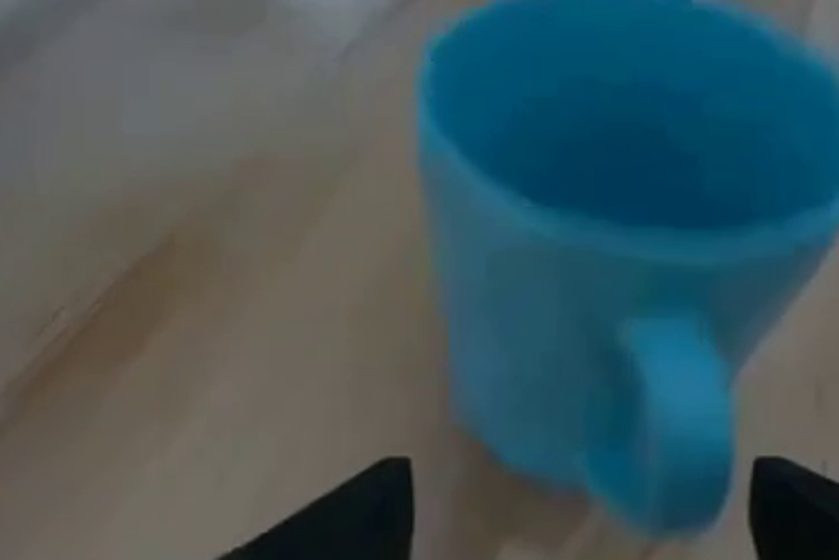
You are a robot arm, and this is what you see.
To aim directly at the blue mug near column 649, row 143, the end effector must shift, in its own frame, up.
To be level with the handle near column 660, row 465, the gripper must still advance 0.4 in.
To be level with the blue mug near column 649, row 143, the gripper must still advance 3.8 in.
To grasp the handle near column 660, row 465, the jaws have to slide right.
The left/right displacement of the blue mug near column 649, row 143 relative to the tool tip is 0.8 in right.
